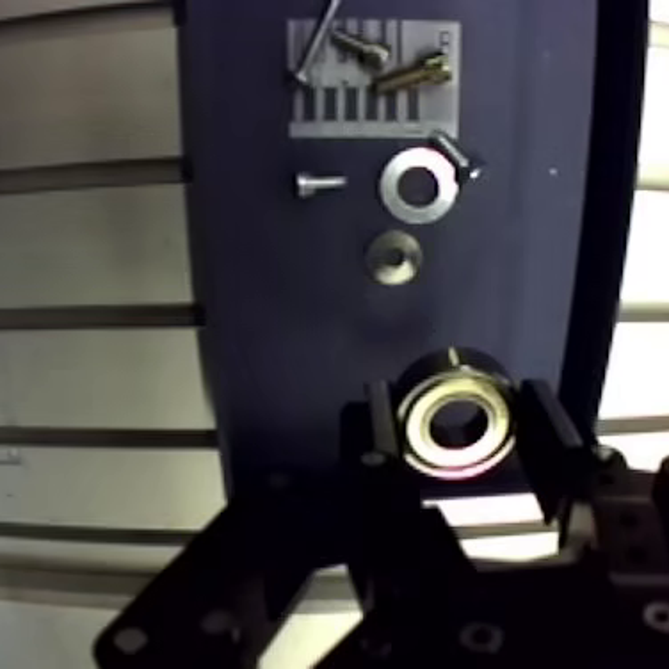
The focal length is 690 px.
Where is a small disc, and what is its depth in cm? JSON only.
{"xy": [390, 258], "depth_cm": 21.3}
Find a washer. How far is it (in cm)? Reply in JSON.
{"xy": [390, 184], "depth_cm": 20.0}
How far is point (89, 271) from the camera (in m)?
0.218
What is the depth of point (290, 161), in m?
0.199
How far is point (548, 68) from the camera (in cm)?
18.8
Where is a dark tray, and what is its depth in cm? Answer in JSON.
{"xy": [248, 267], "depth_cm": 21.4}
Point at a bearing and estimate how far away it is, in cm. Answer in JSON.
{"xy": [419, 427], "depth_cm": 17.5}
